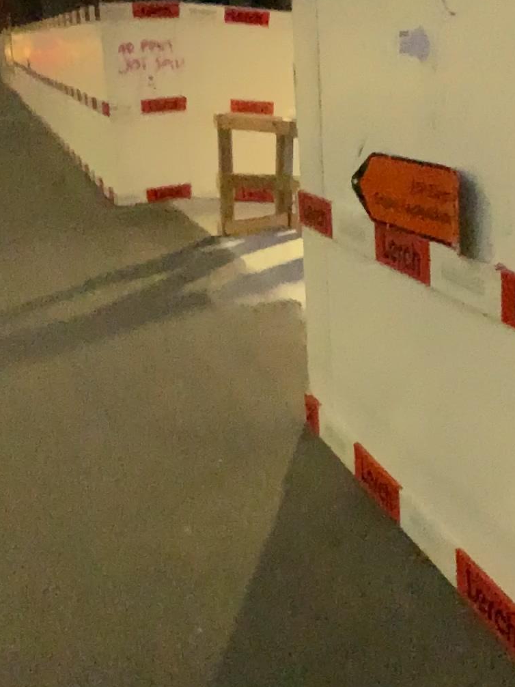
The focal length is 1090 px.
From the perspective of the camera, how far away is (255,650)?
3337mm

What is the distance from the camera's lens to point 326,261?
177 inches

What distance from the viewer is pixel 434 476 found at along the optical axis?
12.1ft

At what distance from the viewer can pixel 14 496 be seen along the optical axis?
15.1ft

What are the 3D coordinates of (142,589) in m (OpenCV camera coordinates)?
(-0.39, 0.83, 3.77)

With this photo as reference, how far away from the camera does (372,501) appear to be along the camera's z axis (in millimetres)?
4274

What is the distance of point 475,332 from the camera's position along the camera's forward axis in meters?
3.22

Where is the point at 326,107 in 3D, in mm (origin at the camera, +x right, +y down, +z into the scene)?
(272, -930, 4254)

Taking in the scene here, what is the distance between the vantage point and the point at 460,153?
3170 mm

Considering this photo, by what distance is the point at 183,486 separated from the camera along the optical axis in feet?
14.9

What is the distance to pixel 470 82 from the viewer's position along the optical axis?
9.89ft

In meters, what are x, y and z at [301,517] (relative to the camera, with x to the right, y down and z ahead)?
(0.17, 0.66, 4.20)
